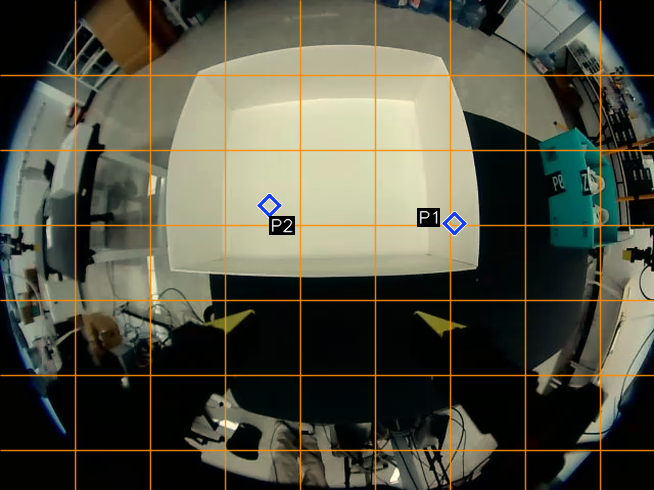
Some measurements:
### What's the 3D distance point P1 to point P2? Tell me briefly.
It comes to 29.2 cm.

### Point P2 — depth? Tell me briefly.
Around 35.3 cm.

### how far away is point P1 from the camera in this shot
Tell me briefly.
26.4 cm or so.

